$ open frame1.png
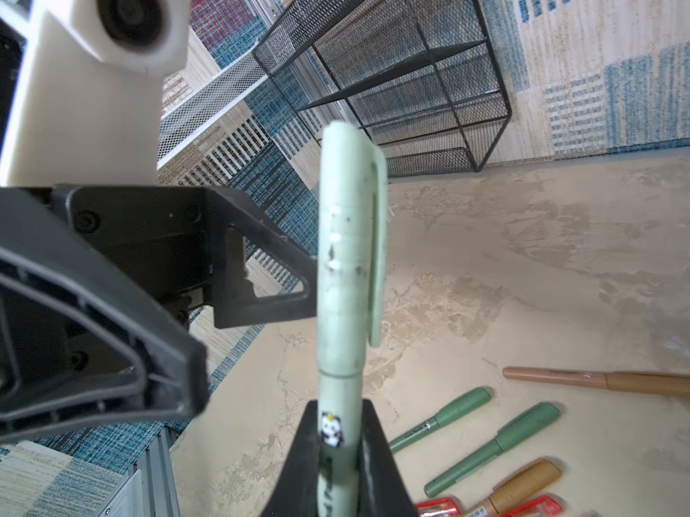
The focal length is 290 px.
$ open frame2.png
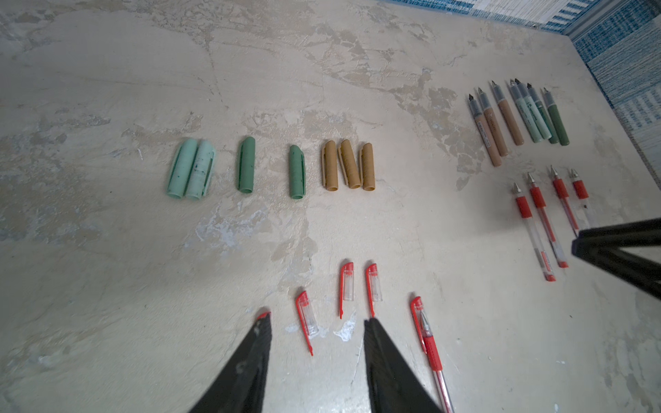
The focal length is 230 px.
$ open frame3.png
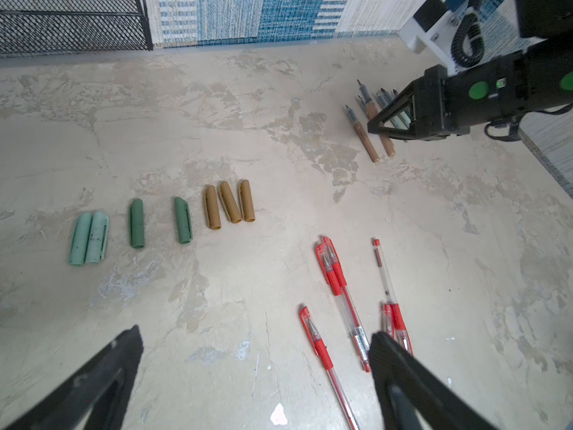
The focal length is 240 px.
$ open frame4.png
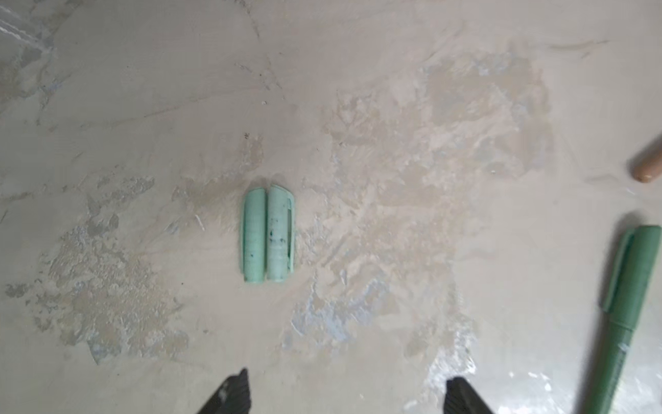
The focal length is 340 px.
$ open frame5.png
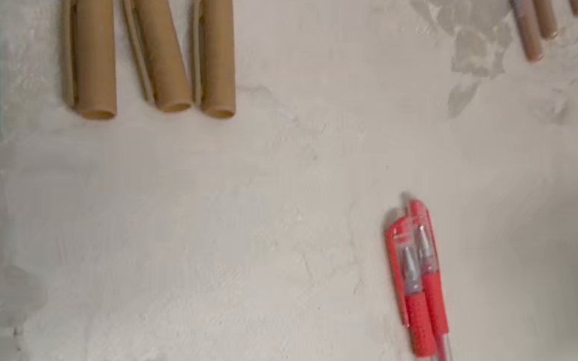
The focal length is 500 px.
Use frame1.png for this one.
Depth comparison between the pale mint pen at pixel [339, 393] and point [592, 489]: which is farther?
Point [592, 489]
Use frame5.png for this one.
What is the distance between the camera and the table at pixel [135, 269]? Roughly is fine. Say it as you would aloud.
Twenty-one centimetres
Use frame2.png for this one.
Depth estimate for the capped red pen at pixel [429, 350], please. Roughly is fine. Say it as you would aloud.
Twenty-four centimetres
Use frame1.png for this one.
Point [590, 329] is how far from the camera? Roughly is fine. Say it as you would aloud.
Twenty-nine centimetres
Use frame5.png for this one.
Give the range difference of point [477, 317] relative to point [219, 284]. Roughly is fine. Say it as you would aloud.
Five centimetres
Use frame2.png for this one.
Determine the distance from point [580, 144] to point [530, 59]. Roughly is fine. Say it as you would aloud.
Twenty centimetres
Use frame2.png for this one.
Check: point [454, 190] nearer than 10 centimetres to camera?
No
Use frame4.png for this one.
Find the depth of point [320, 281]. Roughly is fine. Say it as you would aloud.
Twenty-three centimetres
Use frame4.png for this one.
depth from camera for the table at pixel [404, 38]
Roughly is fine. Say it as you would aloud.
Twenty-three centimetres
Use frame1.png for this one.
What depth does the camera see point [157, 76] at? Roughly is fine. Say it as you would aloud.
Eleven centimetres
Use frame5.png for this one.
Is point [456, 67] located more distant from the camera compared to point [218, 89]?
Yes
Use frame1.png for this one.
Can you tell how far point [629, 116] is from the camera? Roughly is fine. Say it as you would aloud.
Thirty-nine centimetres
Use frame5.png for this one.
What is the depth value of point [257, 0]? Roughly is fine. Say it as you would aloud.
Twenty-six centimetres
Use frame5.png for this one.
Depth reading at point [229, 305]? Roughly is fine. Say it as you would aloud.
Twenty-two centimetres
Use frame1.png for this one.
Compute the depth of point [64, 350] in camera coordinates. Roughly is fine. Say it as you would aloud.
Eight centimetres
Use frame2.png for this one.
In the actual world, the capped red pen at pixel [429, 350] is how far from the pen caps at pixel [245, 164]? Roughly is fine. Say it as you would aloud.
Twenty-six centimetres
